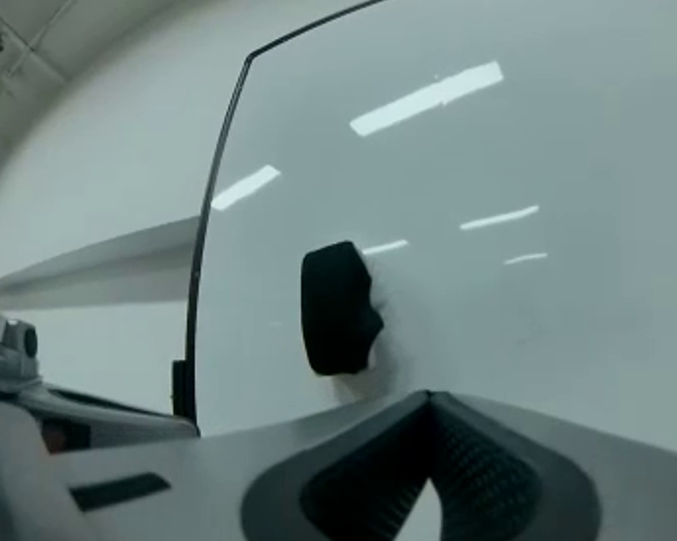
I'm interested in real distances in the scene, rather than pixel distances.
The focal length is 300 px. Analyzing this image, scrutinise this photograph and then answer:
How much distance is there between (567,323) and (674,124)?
9.29 inches

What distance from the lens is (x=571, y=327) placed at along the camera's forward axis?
18.1cm

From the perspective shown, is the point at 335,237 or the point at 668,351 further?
the point at 335,237

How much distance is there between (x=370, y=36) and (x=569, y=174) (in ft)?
1.204

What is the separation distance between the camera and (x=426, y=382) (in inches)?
9.28

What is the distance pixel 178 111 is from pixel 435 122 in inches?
39.72

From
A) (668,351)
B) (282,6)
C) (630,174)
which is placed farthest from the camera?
(282,6)

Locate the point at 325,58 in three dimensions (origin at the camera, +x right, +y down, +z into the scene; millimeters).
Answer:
(-38, -331, 415)

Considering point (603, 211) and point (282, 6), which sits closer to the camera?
point (603, 211)

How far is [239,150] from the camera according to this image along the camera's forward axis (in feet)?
1.484

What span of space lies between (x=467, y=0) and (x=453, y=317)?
0.454 m

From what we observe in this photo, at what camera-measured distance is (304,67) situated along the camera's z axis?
17.10 inches

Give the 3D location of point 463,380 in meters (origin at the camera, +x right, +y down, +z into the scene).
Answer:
(0.096, 0.092, 0.220)

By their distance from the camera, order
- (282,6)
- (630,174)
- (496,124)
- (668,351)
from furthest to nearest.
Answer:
(282,6)
(496,124)
(630,174)
(668,351)

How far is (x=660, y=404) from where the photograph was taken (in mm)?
130

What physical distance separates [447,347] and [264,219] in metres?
0.266

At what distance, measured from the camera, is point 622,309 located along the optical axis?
0.526 feet

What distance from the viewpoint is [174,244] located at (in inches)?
34.00

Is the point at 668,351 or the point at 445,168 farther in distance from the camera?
the point at 445,168

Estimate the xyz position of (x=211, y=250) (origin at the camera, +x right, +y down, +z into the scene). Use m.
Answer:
(-0.177, -0.025, 0.423)

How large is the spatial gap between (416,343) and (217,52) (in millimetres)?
1283

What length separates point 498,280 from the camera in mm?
220

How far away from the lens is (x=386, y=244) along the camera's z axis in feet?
0.926
